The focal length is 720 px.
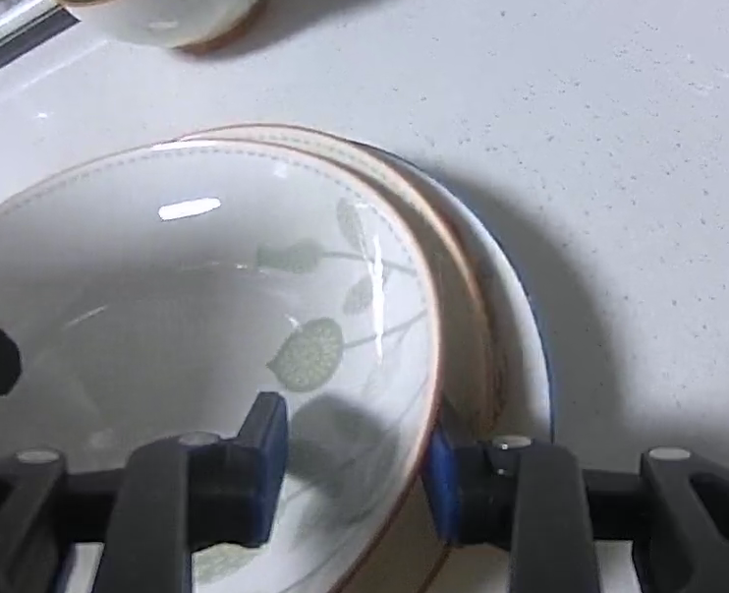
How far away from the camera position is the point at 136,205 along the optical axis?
0.679 ft

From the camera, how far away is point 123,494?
3.13 inches

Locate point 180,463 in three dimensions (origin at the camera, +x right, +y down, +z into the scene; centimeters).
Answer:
(-2.3, 2.1, 8.8)

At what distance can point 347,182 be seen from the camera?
0.177 m

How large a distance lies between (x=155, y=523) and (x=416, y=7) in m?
0.272

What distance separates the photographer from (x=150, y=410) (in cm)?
20.2

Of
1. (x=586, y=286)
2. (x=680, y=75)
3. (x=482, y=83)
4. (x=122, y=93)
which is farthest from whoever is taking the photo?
(x=122, y=93)

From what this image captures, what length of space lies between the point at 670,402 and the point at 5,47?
0.411 meters

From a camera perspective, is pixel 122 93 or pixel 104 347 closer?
pixel 104 347

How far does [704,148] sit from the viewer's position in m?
0.221

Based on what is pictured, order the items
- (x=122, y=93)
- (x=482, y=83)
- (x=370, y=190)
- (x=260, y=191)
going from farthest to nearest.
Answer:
(x=122, y=93)
(x=482, y=83)
(x=260, y=191)
(x=370, y=190)

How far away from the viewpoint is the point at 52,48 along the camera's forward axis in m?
0.389

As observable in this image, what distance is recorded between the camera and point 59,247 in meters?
0.210

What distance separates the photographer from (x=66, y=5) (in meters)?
0.272

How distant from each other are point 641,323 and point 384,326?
85 mm

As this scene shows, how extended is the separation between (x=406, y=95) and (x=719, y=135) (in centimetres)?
12.0

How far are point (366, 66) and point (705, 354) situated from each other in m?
0.176

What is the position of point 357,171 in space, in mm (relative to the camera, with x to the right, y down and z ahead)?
(-2, -31, 180)

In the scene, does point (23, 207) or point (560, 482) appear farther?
point (23, 207)

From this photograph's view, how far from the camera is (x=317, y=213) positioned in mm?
186

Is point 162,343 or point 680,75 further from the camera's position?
point 680,75

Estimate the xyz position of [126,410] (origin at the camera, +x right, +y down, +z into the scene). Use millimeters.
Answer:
(-69, 34, 203)
